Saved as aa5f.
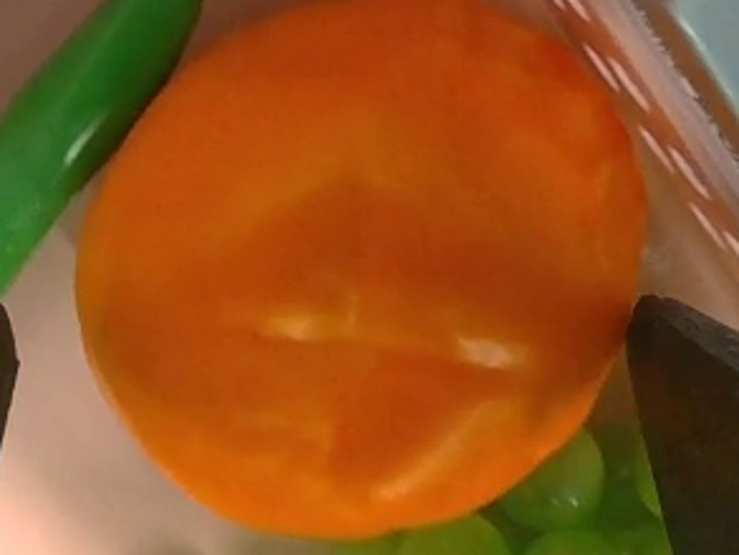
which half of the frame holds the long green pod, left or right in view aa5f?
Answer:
left
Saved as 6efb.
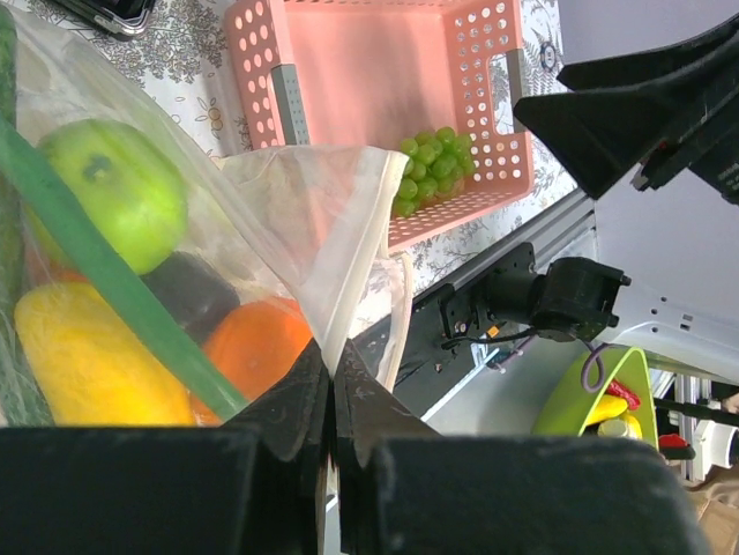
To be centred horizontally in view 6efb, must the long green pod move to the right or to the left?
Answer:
right
